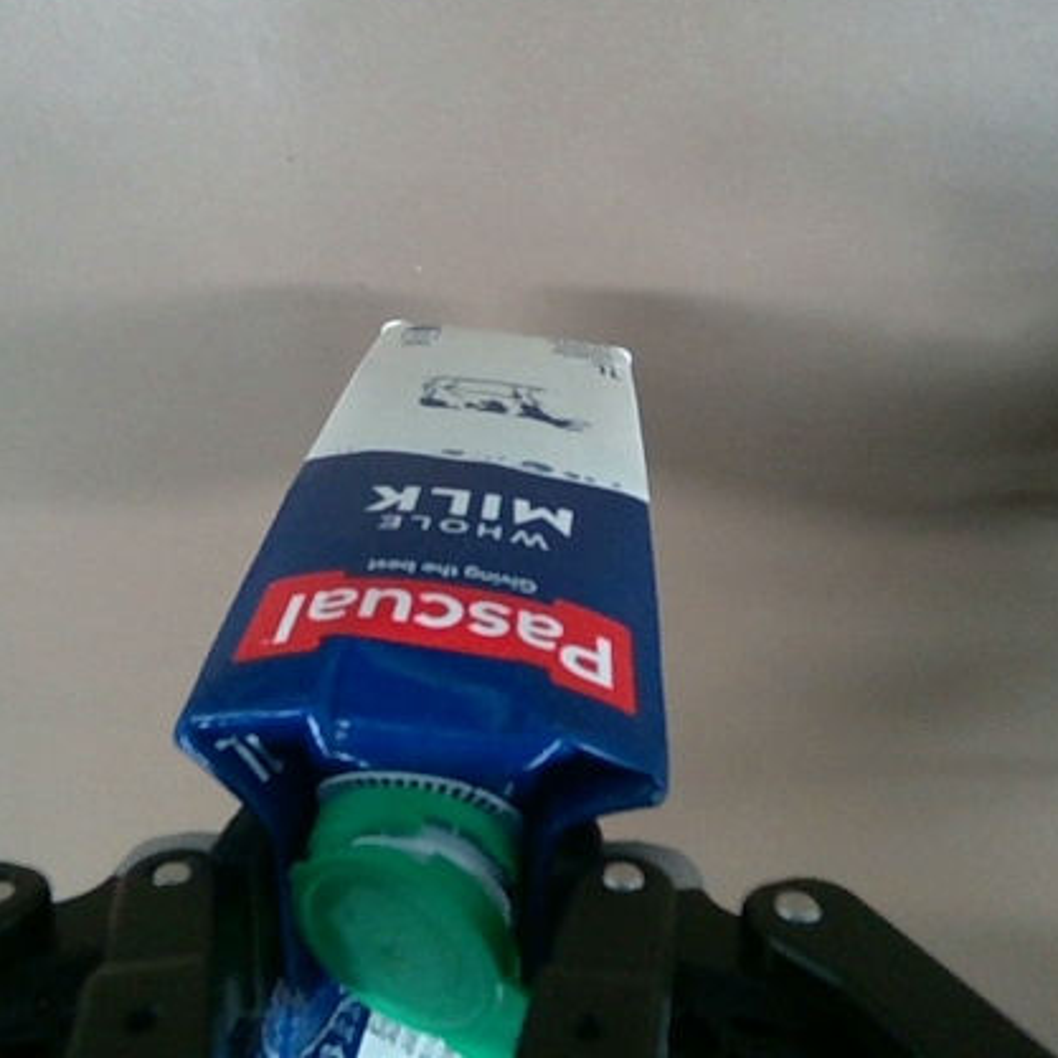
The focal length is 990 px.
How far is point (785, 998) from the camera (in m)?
0.102
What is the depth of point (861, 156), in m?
0.383
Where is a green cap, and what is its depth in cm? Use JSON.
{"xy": [407, 874], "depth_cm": 11.3}
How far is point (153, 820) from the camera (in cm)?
53.4
